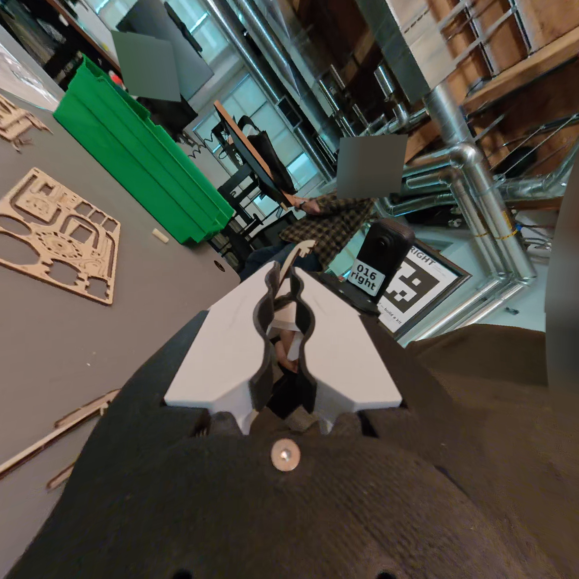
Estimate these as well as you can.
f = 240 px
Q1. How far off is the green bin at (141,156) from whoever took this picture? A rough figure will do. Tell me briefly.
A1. Around 40 cm.

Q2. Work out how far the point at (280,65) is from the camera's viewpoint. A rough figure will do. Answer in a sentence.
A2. The point at (280,65) sits about 430 cm away.

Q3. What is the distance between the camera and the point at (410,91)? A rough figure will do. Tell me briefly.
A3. About 226 cm from the camera.

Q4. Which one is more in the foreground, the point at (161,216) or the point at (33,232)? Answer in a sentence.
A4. The nearer one is the point at (33,232).

